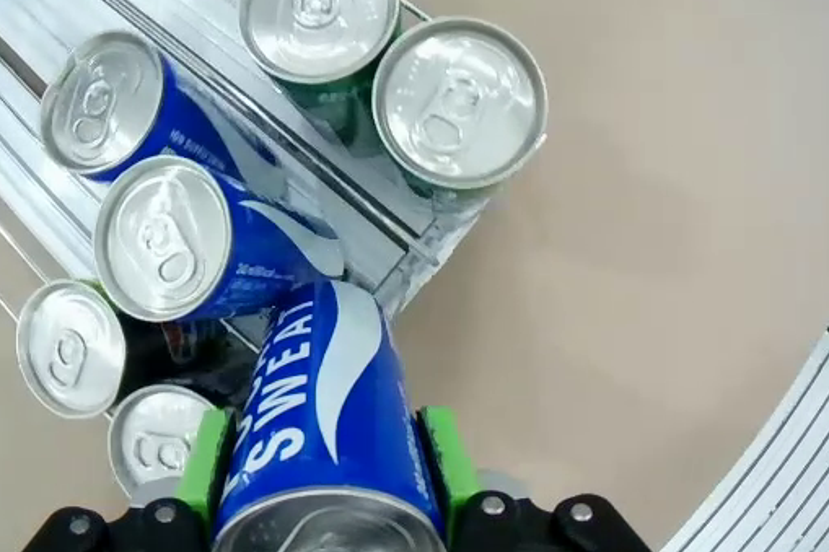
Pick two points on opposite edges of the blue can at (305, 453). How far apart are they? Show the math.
True size: about 4.1 cm
Opposite edges: (233, 453), (422, 453)
Size in the image = 422 - 233 = 189 px
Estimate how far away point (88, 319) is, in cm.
20.3
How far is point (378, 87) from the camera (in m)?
0.168
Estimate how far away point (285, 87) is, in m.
0.194
